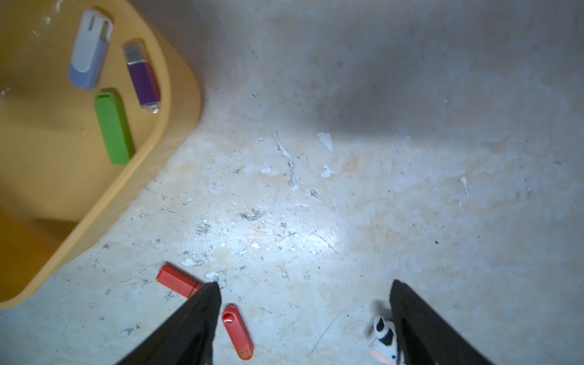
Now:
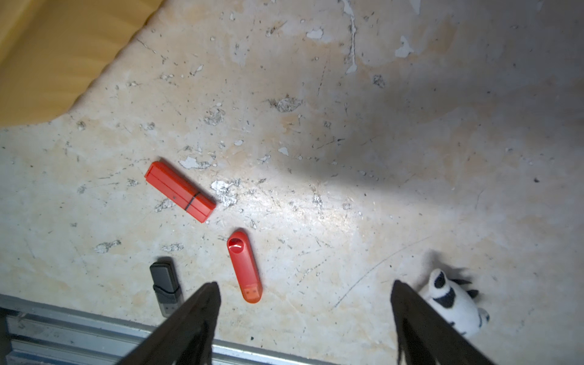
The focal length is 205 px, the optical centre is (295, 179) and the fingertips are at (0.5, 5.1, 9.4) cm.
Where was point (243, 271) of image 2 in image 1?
[236, 336]
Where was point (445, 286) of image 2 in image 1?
[384, 329]
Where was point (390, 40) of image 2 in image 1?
[317, 168]
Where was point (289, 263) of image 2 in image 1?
[271, 324]
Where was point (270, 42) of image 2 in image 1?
[236, 178]
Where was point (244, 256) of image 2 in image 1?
[236, 324]
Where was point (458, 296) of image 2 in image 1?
[395, 334]
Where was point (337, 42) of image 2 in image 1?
[281, 173]
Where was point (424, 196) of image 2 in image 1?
[361, 262]
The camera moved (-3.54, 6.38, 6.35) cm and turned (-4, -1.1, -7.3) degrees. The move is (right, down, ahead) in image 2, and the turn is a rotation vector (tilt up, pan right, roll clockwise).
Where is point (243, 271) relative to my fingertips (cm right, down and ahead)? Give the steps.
In image 1: (236, 336)
Lens distortion: small, but non-square pixels can throw off triangulation
Depth ≈ 17.4 cm
Right of the camera ≈ -4.5 cm
Down from the camera ≈ 7.3 cm
Offset = (right, down, depth) − fingertips = (-4.5, 7.3, 17.4) − (0.5, 5.1, 9.4) = (-5.0, 2.2, 8.0) cm
Between the fingers? no
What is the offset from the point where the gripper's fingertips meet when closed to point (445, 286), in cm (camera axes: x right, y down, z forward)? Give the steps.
In image 1: (384, 329)
Lens distortion: small
With the camera's turn undone = (384, 329) rotated by (4, 1.1, 7.3) degrees = (366, 319)
Disparity in x = 366 − 445 = -79 px
Pixels from centre = 366 − 295 = 71 px
Depth = (focal length × move right − pixels from centre × move ahead) / disparity = (205 × (-3.54) − 71 × 6.35) / (-79) = (-725.7 − 450.85) / (-79) = -1176.55 / (-79) = 14.9 cm
Right of the camera ≈ 10.9 cm
Down from the camera ≈ 7.3 cm
Offset = (right, down, depth) − fingertips = (10.9, 7.3, 14.9) − (0.5, 5.1, 9.4) = (10.4, 2.2, 5.5) cm
Between the fingers? no
